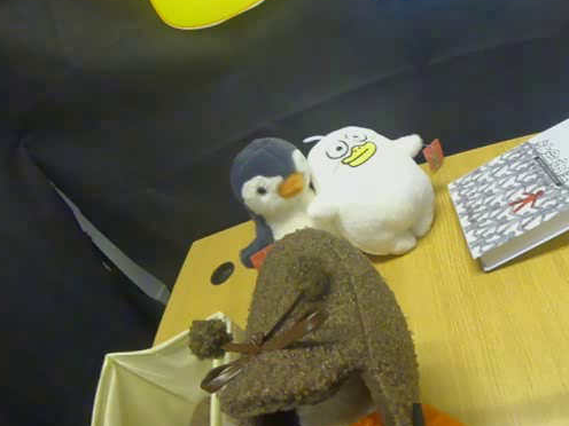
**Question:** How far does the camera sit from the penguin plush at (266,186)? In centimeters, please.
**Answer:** Its depth is about 44.8 centimeters.

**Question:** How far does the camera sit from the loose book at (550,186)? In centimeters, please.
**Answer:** Its depth is about 35.7 centimeters.

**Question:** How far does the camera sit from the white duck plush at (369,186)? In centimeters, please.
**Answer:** Its depth is about 45.2 centimeters.

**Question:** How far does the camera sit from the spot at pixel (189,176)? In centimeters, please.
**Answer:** Its depth is about 88.0 centimeters.

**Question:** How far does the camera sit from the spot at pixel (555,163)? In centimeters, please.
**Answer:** Its depth is about 37.4 centimeters.

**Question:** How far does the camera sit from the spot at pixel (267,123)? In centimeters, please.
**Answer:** Its depth is about 78.2 centimeters.

